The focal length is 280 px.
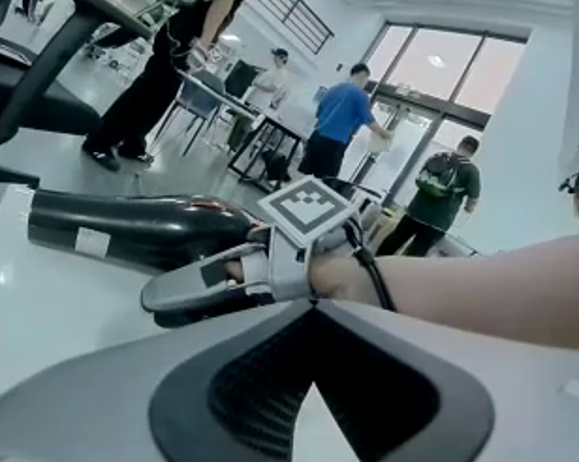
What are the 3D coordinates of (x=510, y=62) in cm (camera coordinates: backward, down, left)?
(-328.0, -256.7, -360.8)

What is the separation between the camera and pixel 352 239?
0.260 m

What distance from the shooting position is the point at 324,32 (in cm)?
535.7

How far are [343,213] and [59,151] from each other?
161.1 cm

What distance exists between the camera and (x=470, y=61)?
12.326ft

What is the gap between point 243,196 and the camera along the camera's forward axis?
2527mm

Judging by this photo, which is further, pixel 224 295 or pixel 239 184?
pixel 239 184

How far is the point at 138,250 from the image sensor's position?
25.4 centimetres

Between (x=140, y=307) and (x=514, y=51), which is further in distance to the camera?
(x=514, y=51)

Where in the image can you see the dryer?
(126,226)

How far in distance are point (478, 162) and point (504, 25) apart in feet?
8.466

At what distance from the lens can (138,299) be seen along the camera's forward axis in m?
0.248

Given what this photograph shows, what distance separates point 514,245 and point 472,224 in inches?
23.08

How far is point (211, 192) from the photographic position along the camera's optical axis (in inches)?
83.89

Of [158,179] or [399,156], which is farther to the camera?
[399,156]

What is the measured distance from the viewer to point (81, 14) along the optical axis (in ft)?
1.138

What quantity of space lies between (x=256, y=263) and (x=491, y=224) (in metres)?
3.877

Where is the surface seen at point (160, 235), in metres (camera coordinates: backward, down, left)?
(-0.257, 0.007, 0.119)
